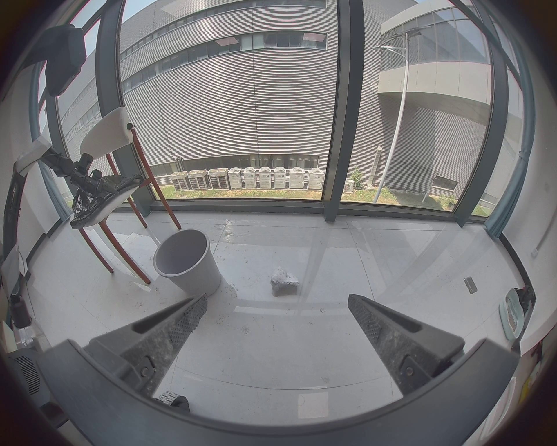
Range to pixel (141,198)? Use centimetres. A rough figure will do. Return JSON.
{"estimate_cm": 94}
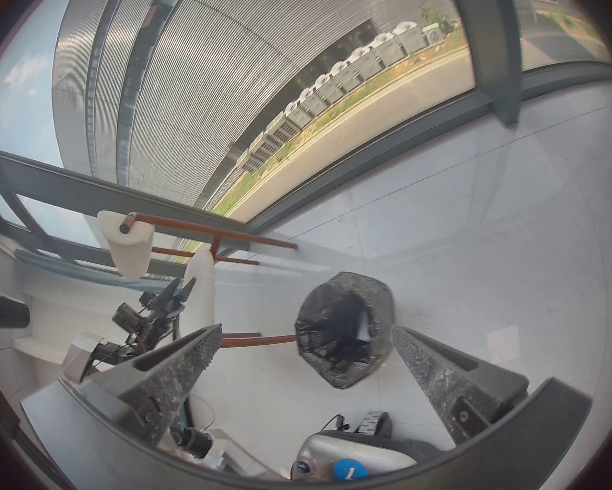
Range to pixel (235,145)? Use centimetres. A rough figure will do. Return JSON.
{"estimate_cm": 59}
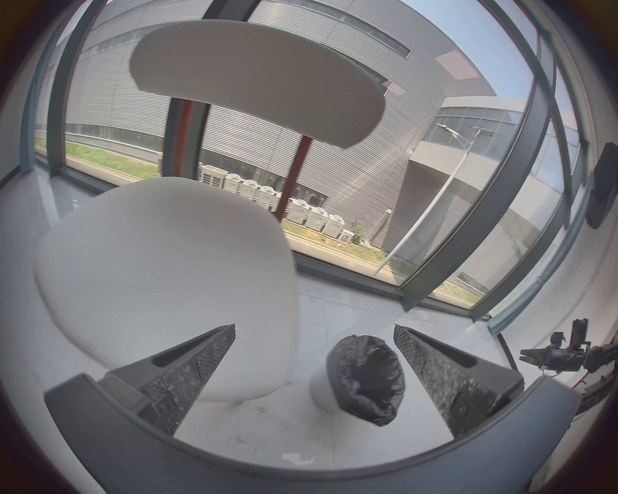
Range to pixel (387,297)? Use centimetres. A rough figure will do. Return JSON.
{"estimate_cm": 103}
